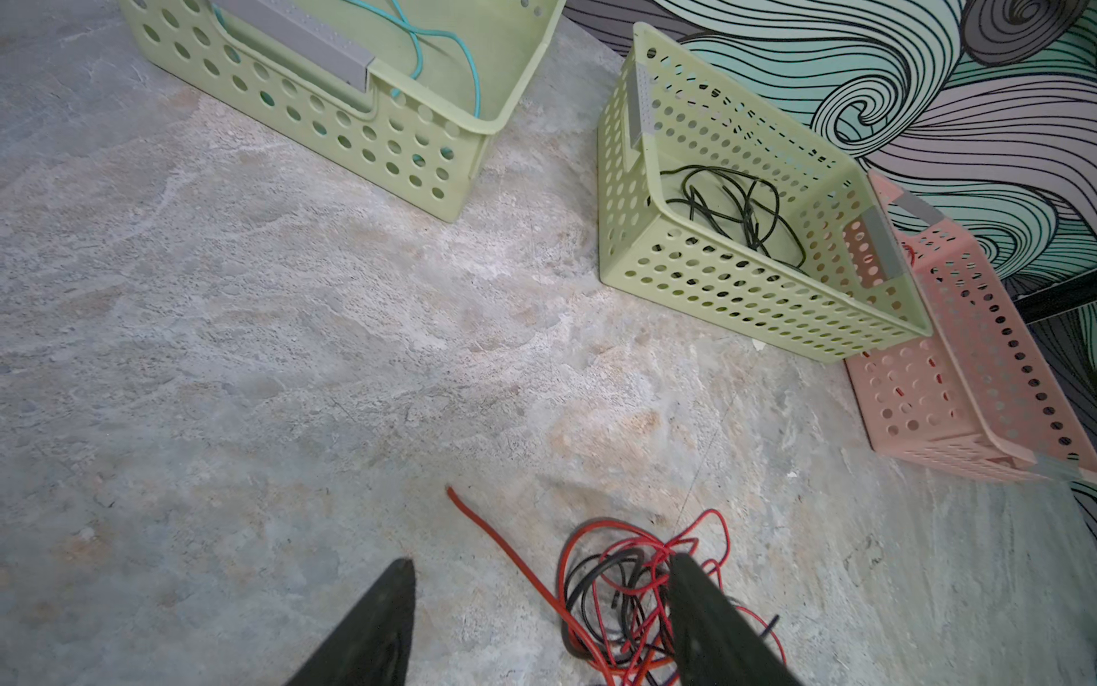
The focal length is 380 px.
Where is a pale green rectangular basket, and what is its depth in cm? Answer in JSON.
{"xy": [680, 115], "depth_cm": 38.2}
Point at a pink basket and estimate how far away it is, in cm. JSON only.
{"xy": [965, 408], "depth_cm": 30.8}
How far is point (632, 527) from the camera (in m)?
0.23
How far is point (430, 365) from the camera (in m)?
0.22
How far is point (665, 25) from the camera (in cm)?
47.1
